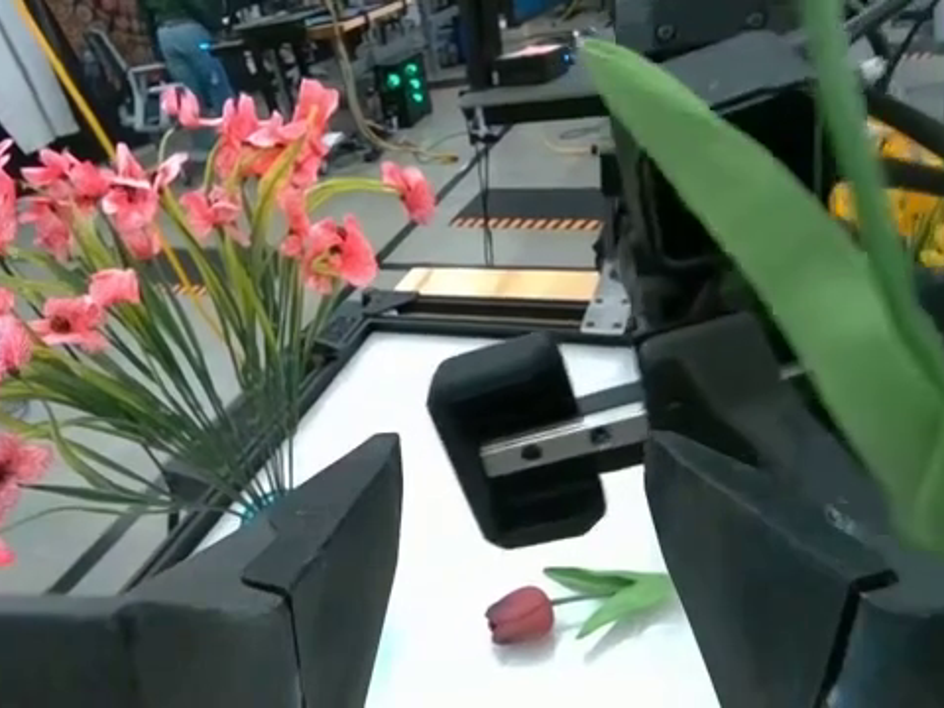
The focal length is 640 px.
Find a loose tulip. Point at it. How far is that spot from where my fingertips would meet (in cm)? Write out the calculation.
Where the fingertips would meet: at (522, 471), depth ≈ 11.0 cm
Loose tulip: at (522, 614), depth ≈ 44.5 cm
Forward = object depth - fingertip depth = 44.5 - 11.0 = 33.5 cm
Right of the fingertips ≈ 3.1 cm
Down from the fingertips ≈ 15.9 cm
Total distance = √(forward² + right² + down²) = √(33.5² + 3.1² + 15.9²) = 37.2 cm
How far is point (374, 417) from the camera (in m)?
0.703
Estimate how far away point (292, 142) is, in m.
0.281
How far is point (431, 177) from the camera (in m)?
3.895
